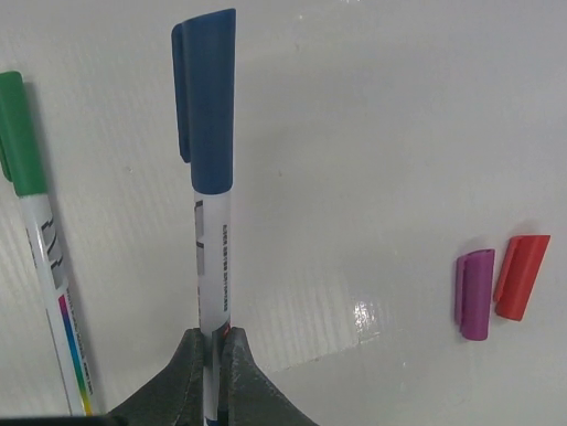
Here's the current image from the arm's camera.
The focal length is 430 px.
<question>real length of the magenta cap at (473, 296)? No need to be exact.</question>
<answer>0.04 m.</answer>
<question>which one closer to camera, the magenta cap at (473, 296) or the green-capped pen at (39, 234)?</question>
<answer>The green-capped pen.</answer>
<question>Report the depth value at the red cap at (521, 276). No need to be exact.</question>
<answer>0.19 m.</answer>
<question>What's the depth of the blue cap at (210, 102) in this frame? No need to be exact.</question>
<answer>0.10 m.</answer>
